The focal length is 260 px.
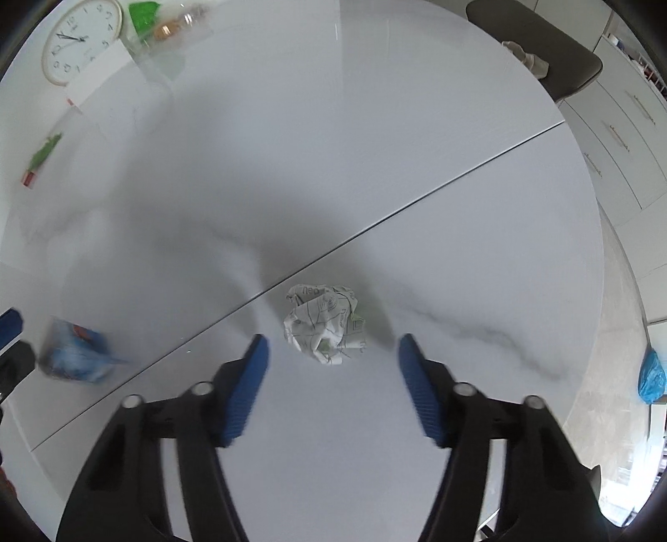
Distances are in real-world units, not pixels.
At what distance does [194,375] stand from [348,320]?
0.100 meters

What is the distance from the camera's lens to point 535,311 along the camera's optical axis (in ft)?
0.418

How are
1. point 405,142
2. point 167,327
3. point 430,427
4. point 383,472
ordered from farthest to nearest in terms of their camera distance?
point 405,142 → point 167,327 → point 383,472 → point 430,427

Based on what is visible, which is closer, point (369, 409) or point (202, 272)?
point (369, 409)

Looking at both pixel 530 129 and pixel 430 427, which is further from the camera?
pixel 530 129

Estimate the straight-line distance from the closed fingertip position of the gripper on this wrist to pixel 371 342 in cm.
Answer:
1.9

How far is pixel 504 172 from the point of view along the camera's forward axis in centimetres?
15.2

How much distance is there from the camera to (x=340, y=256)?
14.2 cm

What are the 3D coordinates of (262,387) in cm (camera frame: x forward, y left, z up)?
(12.8, 3.8, -6.1)

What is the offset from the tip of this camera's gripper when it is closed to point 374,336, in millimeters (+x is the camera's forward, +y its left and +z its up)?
(2, -21, 5)

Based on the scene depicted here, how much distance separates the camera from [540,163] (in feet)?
0.504

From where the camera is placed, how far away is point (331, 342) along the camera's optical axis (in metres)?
0.105

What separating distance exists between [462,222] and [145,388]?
235mm

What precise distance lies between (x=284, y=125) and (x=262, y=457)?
0.225 m

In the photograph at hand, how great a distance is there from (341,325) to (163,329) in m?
0.119

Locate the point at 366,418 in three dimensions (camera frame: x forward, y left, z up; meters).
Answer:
(0.121, -0.018, -0.076)

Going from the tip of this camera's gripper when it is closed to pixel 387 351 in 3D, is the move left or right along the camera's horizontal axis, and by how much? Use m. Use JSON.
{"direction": "right", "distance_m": 0.028}

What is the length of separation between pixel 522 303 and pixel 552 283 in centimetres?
3.6

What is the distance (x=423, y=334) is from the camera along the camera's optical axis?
130mm

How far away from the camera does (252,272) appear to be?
0.143 m

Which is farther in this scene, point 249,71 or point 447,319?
point 249,71

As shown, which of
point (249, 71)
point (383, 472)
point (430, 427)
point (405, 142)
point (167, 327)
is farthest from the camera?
point (249, 71)

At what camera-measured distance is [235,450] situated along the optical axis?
11.8cm

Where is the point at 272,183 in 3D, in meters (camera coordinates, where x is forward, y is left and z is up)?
(0.157, 0.039, 0.060)

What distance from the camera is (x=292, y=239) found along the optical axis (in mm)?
147

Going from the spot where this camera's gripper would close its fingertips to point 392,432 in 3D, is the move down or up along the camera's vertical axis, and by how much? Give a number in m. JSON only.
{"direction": "down", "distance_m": 0.048}
